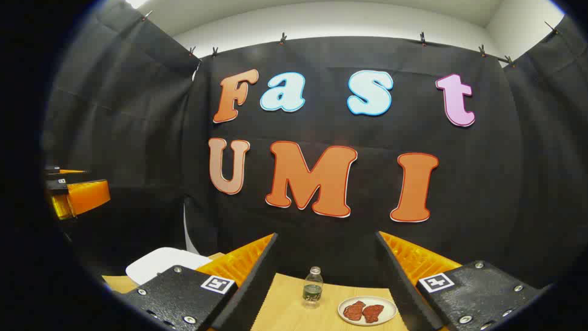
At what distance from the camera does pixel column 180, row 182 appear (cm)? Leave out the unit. 93.7
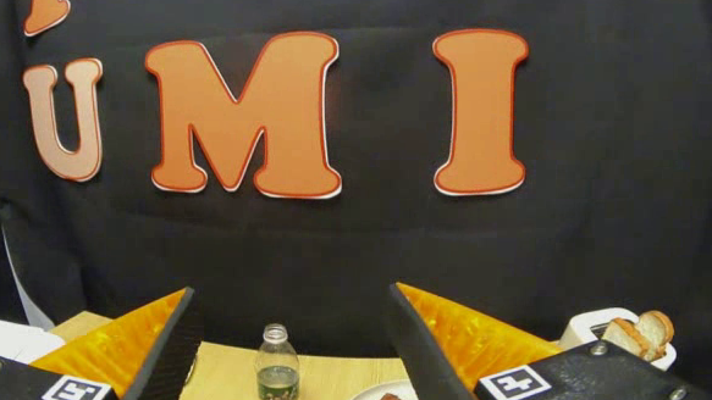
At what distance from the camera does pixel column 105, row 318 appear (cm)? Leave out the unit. 72.9
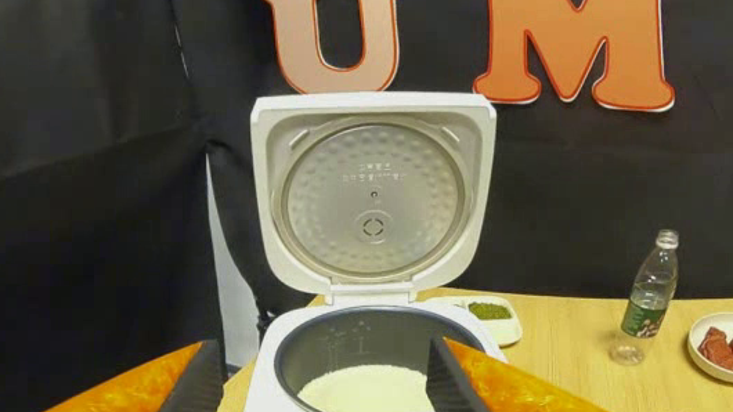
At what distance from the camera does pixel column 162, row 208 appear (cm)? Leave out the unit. 95.1
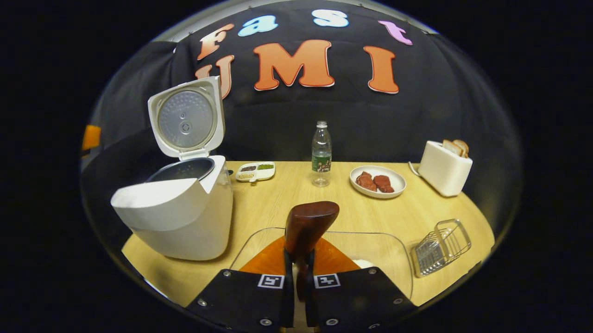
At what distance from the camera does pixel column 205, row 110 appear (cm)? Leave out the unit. 28.2
